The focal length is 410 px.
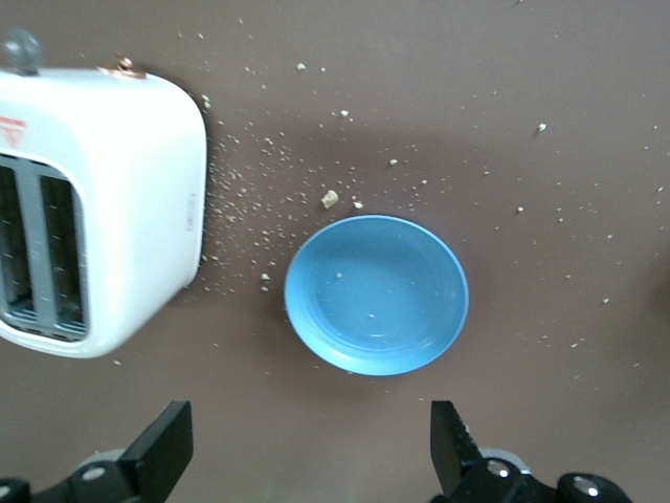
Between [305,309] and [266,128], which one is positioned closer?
[266,128]

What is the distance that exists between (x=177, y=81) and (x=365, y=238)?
24.2 cm

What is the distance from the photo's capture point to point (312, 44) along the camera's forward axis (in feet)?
1.21

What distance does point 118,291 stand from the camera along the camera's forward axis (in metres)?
0.32

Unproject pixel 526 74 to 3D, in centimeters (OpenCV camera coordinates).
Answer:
(16.7, -16.1, 35.8)

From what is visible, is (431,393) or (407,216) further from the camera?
(431,393)

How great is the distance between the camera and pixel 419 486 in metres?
0.58

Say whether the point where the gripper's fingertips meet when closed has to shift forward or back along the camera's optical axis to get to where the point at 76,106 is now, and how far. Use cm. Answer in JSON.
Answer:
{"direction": "forward", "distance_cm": 9.7}

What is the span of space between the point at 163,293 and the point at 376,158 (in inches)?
9.73

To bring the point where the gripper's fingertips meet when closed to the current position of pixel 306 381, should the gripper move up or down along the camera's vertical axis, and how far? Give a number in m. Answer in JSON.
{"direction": "down", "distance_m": 0.101}

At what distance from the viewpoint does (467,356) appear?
48.3cm

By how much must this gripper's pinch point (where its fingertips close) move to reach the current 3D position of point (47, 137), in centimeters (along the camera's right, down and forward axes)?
(-17.9, -13.9, 9.7)

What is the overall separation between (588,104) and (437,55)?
0.14 m

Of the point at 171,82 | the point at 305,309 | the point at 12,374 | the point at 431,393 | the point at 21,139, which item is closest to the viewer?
the point at 21,139

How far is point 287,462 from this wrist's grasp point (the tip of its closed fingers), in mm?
495

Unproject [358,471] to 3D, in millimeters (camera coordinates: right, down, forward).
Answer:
(29, 310, 582)

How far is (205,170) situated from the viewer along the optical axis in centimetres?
41.3

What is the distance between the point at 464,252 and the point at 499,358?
0.15 m

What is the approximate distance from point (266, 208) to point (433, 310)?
0.21 metres

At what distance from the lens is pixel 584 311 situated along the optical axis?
443 millimetres

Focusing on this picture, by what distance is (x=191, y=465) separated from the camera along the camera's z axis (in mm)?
620

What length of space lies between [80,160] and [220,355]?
1.062 feet

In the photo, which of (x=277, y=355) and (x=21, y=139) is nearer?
(x=21, y=139)

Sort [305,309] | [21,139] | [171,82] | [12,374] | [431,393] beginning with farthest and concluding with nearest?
[12,374]
[431,393]
[305,309]
[171,82]
[21,139]

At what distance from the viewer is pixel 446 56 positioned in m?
0.36

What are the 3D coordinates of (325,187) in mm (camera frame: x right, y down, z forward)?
(-14, -71, 419)

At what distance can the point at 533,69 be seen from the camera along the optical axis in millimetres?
356
